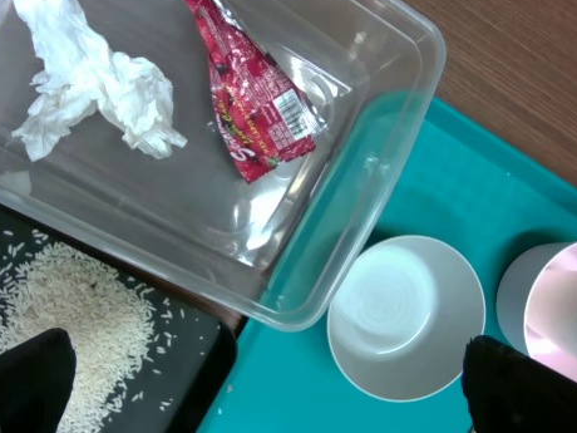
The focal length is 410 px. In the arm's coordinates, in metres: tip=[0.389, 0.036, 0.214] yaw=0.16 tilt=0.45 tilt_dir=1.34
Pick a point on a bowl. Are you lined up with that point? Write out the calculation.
Bowl: pixel (408, 305)
Going straight down, the gripper lands at: (216, 240)
Error right in the image ≈ 0.155 m
Error up in the image ≈ -0.054 m
Image right, in the arm's axes = (cos(yaw), sin(yaw)) = (cos(0.16), sin(0.16)) = (0.987, 0.159)
Image up, in the arm's axes = (-sin(yaw), cos(yaw)) = (-0.159, 0.987)
Move = error right × image right + error up × image up = 0.155 × (0.987, 0.159) + (-0.054) × (-0.159, 0.987) = (0.162, -0.029) m
New position = tip + move = (0.389, 0.036) + (0.162, -0.029) = (0.551, 0.007) m
Distance to move = √(0.162² + (-0.029)²) = 0.165 m
Lined up (within 0.02 m)? 0.165 ≥ 0.02, so no
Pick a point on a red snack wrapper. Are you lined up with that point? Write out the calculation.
Red snack wrapper: pixel (267, 121)
Going straight down, the gripper lands at: (216, 240)
Error right in the image ≈ 0.033 m
Error up in the image ≈ 0.086 m
Image right, in the arm's axes = (cos(yaw), sin(yaw)) = (cos(0.16), sin(0.16)) = (0.987, 0.159)
Image up, in the arm's axes = (-sin(yaw), cos(yaw)) = (-0.159, 0.987)
Move = error right × image right + error up × image up = 0.033 × (0.987, 0.159) + 0.086 × (-0.159, 0.987) = (0.019, 0.090) m
New position = tip + move = (0.389, 0.036) + (0.019, 0.090) = (0.408, 0.126) m
Distance to move = √(0.019² + 0.090²) = 0.092 m
Lined up (within 0.02 m)? 0.092 ≥ 0.02, so no
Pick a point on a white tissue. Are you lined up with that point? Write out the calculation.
White tissue: pixel (92, 79)
Going straight down, the gripper lands at: (216, 240)
Error right in the image ≈ -0.076 m
Error up in the image ≈ 0.102 m
Image right, in the arm's axes = (cos(yaw), sin(yaw)) = (cos(0.16), sin(0.16)) = (0.987, 0.159)
Image up, in the arm's axes = (-sin(yaw), cos(yaw)) = (-0.159, 0.987)
Move = error right × image right + error up × image up = -0.076 × (0.987, 0.159) + 0.102 × (-0.159, 0.987) = (-0.091, 0.089) m
New position = tip + move = (0.389, 0.036) + (-0.091, 0.089) = (0.298, 0.125) m
Distance to move = √((-0.091)² + 0.089²) = 0.127 m
Lined up (within 0.02 m)? 0.127 ≥ 0.02, so no
